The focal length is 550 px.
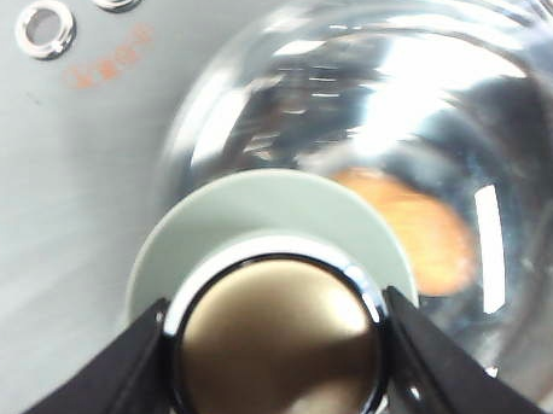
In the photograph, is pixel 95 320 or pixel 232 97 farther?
pixel 95 320

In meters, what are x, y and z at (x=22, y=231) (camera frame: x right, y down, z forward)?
(-0.186, 0.017, 0.408)

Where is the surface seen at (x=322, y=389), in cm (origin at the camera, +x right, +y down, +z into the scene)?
(0.7, 2.8, 8.7)

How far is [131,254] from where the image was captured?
0.403 meters

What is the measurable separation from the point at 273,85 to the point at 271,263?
0.233 meters

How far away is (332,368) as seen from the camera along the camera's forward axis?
89 mm

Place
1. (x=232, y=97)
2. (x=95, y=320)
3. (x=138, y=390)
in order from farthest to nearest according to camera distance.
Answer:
1. (x=95, y=320)
2. (x=232, y=97)
3. (x=138, y=390)

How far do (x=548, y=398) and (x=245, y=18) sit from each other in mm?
324

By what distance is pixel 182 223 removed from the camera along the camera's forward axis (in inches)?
4.54

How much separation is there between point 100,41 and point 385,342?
1.296ft

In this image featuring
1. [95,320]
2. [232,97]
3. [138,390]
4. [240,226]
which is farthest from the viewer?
[95,320]

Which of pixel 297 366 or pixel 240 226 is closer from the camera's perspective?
pixel 297 366

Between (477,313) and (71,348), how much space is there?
0.907 feet

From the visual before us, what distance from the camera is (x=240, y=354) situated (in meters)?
0.089

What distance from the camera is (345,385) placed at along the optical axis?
87 mm

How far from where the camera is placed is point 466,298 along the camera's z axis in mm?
345

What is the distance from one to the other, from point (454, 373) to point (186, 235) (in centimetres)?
6.0

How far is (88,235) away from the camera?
1.332ft

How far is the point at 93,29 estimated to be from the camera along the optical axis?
1.392 ft

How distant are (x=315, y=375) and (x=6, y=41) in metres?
0.431

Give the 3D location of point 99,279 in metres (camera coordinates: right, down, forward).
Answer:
(-0.127, 0.052, 0.402)

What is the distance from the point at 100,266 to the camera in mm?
403

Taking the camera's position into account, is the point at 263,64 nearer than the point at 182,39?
Yes
